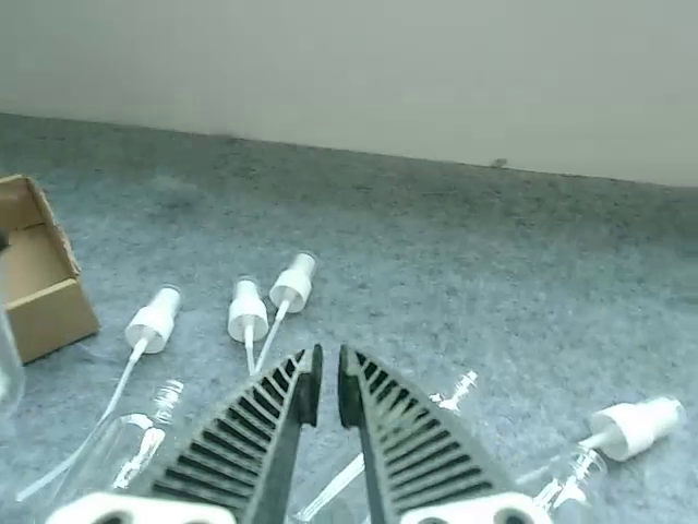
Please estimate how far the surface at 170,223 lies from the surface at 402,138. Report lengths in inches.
The distance is about 8.7 inches.
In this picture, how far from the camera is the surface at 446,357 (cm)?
The surface at 446,357 sits about 28.6 centimeters away.
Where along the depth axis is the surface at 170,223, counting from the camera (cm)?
38.8 centimeters.
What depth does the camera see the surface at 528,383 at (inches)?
10.7 inches from the camera.
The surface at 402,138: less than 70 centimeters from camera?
Yes
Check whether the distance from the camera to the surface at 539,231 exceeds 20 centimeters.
Yes
